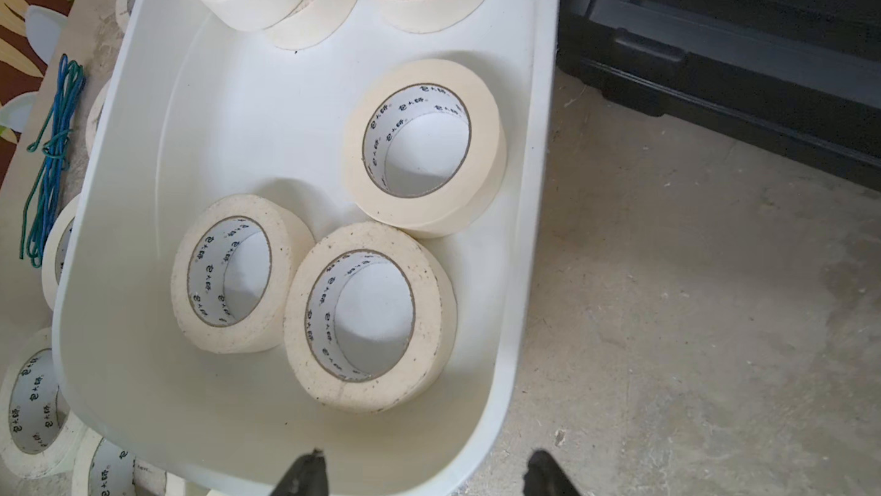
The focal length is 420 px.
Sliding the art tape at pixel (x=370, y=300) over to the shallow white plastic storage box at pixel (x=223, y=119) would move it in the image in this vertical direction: up.
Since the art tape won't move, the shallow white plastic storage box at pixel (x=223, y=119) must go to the right in the image to meet it.
